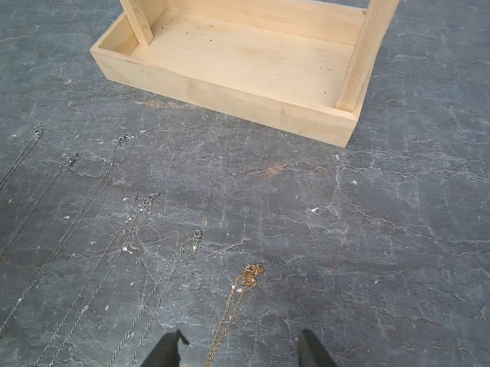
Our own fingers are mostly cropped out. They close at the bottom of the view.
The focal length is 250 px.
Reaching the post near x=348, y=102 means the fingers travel 4 inches to the right, 3 inches up and 7 inches forward.
